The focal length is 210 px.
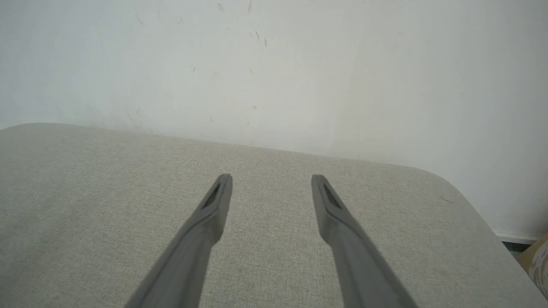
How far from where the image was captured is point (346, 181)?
365 millimetres

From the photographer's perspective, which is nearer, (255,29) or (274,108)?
(255,29)

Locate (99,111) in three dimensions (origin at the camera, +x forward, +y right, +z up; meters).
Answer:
(0.632, -0.532, 0.128)

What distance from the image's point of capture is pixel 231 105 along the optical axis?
1.818 ft

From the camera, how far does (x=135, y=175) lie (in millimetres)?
333

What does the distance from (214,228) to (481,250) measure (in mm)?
365

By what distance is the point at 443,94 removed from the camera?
0.461m

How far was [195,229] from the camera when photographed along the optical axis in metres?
0.076

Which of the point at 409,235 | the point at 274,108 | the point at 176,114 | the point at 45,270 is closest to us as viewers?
the point at 45,270

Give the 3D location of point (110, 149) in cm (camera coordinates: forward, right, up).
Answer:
(39.7, -31.0, 0.7)

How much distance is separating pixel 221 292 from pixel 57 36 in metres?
0.752

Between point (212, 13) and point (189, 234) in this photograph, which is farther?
point (212, 13)

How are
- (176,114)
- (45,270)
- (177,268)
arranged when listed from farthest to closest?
(176,114) → (45,270) → (177,268)

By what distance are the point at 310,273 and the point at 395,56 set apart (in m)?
0.454

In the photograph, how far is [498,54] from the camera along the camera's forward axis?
40.4 centimetres

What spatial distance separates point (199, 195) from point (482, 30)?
60.8cm

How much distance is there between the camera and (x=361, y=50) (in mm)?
441

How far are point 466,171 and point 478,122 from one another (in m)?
0.150

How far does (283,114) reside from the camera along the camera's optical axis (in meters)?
0.546

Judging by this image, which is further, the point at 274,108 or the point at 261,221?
the point at 274,108

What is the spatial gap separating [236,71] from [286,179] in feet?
1.002

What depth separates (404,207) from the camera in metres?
0.321

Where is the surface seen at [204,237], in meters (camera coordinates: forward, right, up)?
(0.077, -0.025, -0.031)
